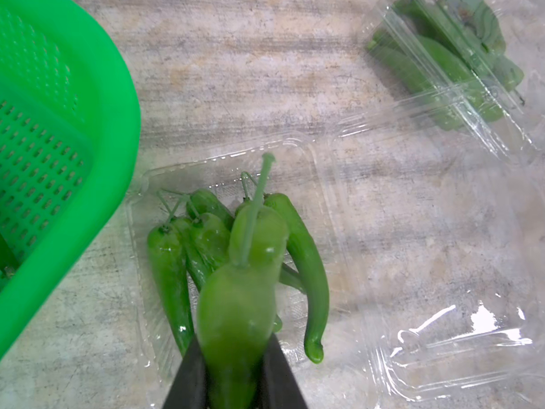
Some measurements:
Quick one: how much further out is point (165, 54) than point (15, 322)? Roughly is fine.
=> 0.12 m.
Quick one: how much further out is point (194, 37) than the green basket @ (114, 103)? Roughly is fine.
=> 0.11 m.
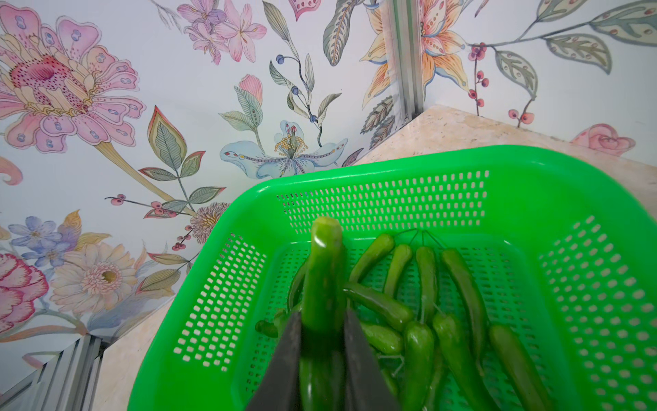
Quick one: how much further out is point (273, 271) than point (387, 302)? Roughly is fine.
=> 0.11 m.
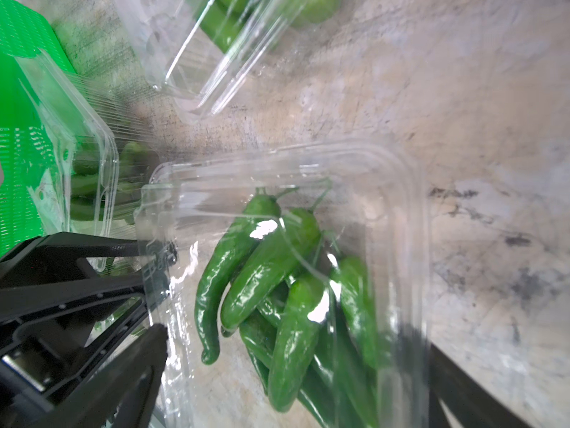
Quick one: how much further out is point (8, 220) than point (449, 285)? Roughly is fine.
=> 0.20 m.
